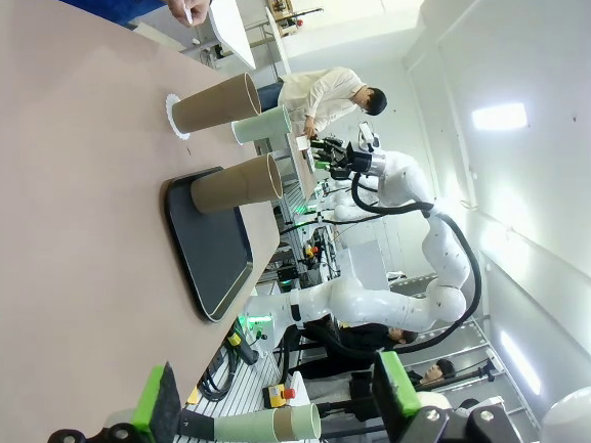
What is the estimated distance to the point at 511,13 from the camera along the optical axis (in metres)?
2.346

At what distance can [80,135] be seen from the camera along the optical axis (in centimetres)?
39.2

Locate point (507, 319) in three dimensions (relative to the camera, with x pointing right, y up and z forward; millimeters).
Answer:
(2484, -1120, 3742)

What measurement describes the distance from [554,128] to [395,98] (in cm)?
340.7

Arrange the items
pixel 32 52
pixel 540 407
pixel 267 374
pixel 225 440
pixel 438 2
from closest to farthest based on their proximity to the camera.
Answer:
1. pixel 32 52
2. pixel 225 440
3. pixel 267 374
4. pixel 540 407
5. pixel 438 2

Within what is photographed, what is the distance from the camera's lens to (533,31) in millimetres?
2164

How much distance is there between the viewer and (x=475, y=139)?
380.7 centimetres

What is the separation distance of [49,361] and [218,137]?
718 millimetres

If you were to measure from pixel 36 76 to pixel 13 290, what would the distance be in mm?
239

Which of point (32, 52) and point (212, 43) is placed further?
point (212, 43)

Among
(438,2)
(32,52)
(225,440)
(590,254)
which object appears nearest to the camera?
(32,52)

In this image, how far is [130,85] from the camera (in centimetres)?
53.1

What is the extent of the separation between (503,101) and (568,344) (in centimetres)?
226.3

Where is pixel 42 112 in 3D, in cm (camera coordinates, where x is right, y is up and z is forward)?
(-27.6, 12.3, 32.9)

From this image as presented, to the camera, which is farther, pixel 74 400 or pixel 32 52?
pixel 32 52

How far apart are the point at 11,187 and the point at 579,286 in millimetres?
3259

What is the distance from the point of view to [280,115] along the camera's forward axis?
1.020m

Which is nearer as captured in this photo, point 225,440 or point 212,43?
point 225,440

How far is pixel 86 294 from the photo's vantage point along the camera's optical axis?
351mm

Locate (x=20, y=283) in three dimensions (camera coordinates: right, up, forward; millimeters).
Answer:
(-246, -54, 265)

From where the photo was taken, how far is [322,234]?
3.111m

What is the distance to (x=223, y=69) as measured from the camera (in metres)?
4.070

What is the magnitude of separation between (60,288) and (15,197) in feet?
0.331
